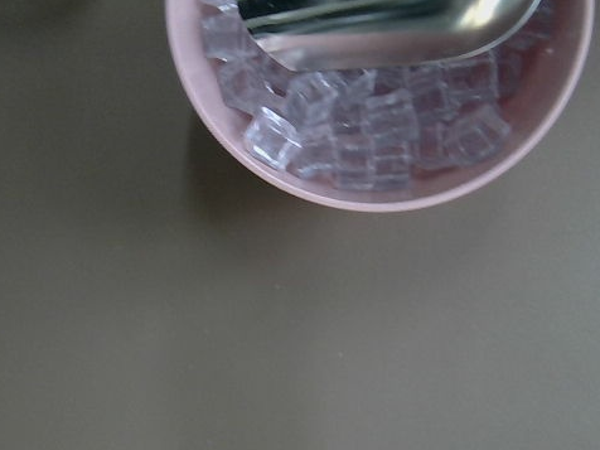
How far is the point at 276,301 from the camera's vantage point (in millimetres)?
361

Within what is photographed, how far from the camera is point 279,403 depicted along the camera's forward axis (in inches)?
14.10

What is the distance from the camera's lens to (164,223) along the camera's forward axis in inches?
14.45

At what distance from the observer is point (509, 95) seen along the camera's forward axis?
28.5 cm

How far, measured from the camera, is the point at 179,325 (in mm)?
364

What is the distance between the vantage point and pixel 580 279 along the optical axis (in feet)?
1.151

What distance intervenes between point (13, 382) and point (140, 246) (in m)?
0.122

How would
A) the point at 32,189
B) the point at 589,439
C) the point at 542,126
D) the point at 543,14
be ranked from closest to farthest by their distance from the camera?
1. the point at 542,126
2. the point at 543,14
3. the point at 589,439
4. the point at 32,189

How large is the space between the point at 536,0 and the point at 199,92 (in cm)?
16.3

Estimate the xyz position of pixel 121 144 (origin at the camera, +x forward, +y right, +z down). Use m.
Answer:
(0.371, -0.113, -0.051)

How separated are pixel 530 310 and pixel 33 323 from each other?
1.019ft

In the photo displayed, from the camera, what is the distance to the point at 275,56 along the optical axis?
298mm

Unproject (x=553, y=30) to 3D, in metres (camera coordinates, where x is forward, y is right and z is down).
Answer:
(0.274, 0.117, -0.089)

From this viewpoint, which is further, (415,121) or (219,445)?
(219,445)

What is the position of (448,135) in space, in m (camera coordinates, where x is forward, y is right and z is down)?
(0.293, 0.073, -0.044)

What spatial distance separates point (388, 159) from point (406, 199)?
0.042m

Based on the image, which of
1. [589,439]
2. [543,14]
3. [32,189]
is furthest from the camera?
[32,189]

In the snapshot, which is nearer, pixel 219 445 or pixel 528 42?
pixel 528 42

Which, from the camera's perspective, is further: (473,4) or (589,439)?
(589,439)

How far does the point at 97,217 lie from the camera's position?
370mm

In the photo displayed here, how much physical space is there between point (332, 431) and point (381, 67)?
0.216m

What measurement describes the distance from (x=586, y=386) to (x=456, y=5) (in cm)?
23.4

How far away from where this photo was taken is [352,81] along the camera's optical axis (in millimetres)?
313
